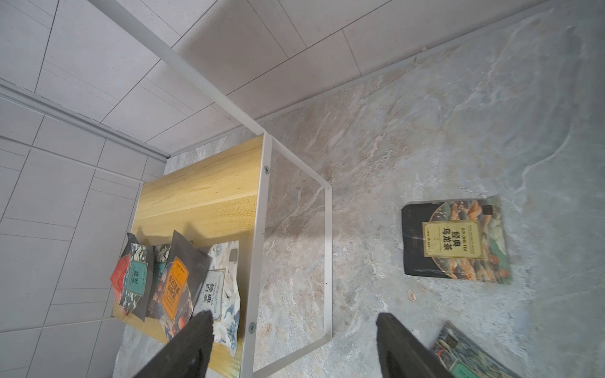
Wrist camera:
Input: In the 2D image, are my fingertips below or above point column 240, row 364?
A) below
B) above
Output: B)
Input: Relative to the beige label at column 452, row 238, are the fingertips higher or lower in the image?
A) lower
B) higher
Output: A)
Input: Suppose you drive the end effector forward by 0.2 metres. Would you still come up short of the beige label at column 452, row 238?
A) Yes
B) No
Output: B)
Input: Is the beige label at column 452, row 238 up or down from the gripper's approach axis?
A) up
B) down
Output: B)
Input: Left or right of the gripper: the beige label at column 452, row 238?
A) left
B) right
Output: B)
